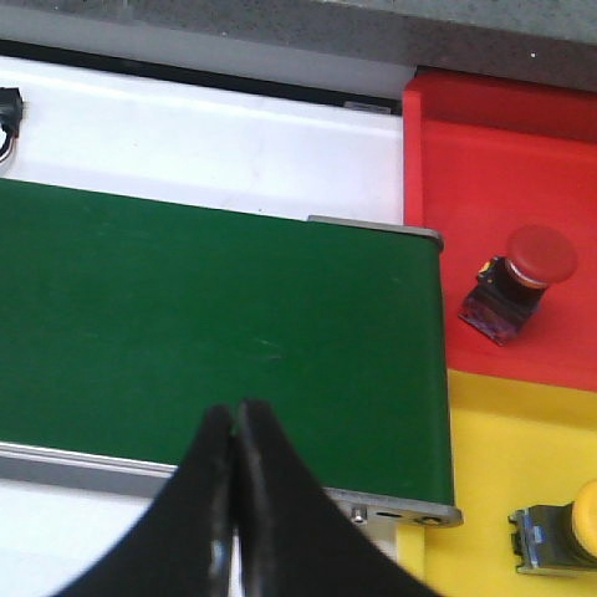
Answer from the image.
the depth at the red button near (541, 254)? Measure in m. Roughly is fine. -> 0.34 meters.
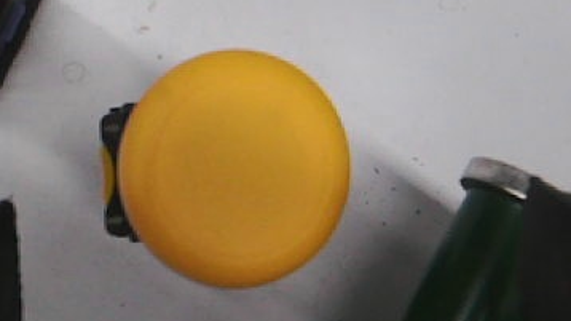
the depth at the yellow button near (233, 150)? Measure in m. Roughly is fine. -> 0.13 meters.
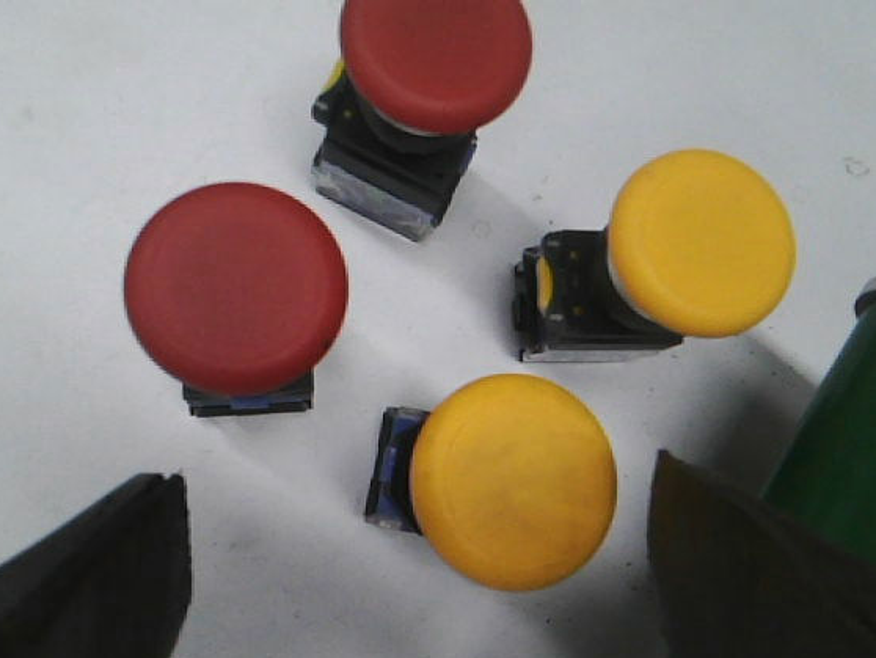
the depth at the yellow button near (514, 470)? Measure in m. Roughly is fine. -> 0.14 meters.
